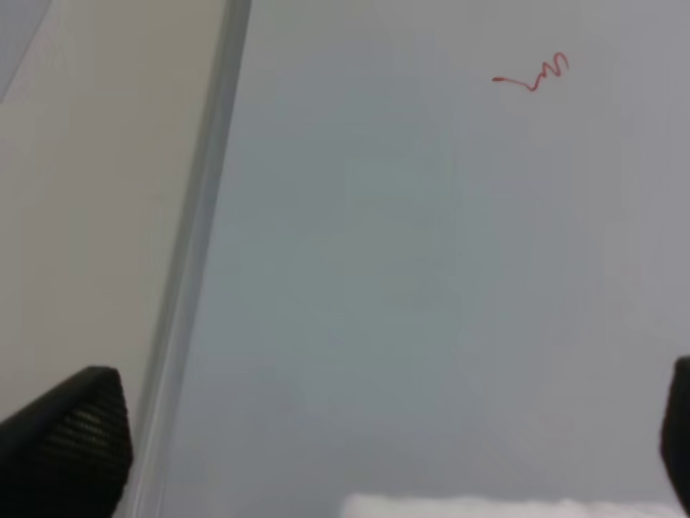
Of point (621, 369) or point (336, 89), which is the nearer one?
point (621, 369)

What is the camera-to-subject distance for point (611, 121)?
476 millimetres

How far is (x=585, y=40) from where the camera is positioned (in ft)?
1.73

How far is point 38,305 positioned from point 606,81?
16.83 inches

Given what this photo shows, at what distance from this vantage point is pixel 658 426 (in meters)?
0.35

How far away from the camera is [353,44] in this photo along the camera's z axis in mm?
524

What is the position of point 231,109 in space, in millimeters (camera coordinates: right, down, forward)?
(-90, -115, 491)

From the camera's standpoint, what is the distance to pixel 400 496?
0.33 m

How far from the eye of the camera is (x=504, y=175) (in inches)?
17.68

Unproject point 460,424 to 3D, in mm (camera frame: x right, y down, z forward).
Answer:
(58, 85, 347)

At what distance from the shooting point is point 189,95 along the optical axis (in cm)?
49.9

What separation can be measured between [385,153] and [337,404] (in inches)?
7.47

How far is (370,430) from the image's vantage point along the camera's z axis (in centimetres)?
34.6

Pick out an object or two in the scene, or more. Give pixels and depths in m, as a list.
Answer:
- notes [534,87]: 0.497 m

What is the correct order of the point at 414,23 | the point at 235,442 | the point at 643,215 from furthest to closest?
the point at 414,23 > the point at 643,215 > the point at 235,442

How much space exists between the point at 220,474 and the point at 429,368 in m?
0.12

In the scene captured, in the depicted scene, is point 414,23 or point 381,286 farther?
point 414,23

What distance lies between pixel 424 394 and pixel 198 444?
122 mm
